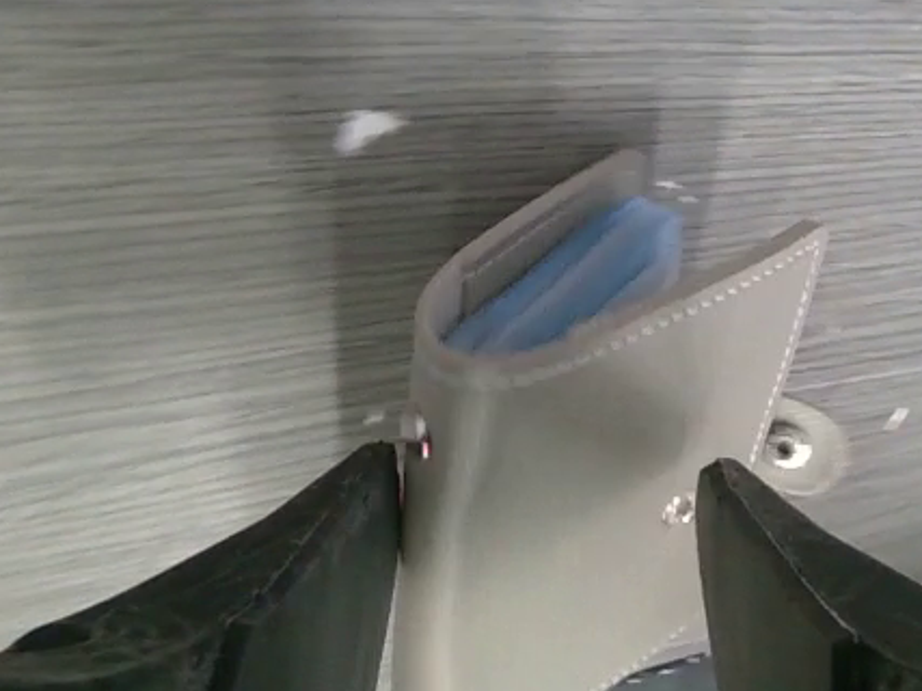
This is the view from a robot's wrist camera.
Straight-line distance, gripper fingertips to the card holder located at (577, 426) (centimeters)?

1.6

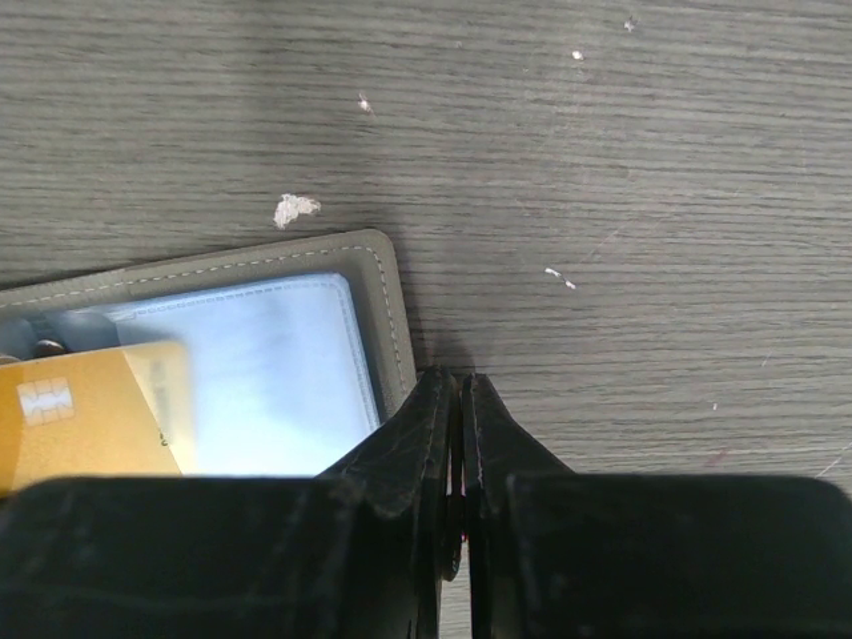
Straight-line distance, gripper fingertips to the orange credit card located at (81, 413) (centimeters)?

8.5

